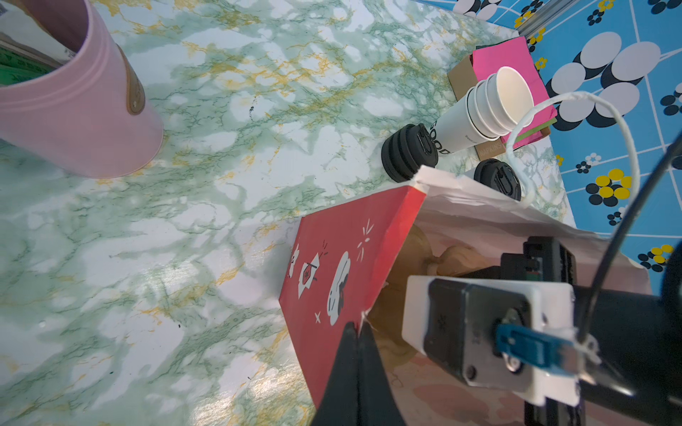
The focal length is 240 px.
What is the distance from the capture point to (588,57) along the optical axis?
638 millimetres

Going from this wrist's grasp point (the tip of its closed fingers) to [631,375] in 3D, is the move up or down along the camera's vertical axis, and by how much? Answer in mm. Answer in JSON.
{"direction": "down", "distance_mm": 26}

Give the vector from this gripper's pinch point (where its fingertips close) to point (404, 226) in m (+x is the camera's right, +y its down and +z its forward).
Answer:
(0.021, -0.040, 0.005)

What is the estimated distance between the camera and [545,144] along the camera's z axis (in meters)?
0.666

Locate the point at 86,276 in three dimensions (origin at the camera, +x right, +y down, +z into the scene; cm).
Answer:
(-27.3, 7.5, 24.2)

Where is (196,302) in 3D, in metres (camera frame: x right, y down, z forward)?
(-0.184, 0.114, 0.275)

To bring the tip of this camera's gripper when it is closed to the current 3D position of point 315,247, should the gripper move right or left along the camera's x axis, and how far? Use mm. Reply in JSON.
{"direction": "left", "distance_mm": 32}

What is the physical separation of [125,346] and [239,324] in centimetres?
10.4

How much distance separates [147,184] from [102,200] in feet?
0.131

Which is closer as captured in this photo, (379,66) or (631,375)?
(631,375)

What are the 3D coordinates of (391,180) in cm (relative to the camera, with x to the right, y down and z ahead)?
(6.4, -2.7, 42.3)

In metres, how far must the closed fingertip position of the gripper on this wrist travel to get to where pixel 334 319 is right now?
0.026

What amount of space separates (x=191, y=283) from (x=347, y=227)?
0.242 meters

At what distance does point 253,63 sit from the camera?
355 millimetres

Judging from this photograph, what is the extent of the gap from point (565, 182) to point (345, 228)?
848 millimetres

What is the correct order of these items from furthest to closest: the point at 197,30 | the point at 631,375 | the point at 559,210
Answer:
the point at 559,210 → the point at 197,30 → the point at 631,375

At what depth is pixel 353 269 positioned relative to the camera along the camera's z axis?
114 millimetres

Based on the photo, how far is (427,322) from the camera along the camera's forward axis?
0.098 m

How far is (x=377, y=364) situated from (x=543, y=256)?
128 mm

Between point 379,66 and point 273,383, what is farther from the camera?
point 379,66

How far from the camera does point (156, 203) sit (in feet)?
0.906

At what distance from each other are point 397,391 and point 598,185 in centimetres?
79.3

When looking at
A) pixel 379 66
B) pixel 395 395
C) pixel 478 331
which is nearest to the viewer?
pixel 478 331

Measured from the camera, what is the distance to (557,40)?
69.2 centimetres

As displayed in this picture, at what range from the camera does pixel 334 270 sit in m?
0.139

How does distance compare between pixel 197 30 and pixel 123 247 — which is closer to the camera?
pixel 123 247

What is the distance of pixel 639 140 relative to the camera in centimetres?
57.8
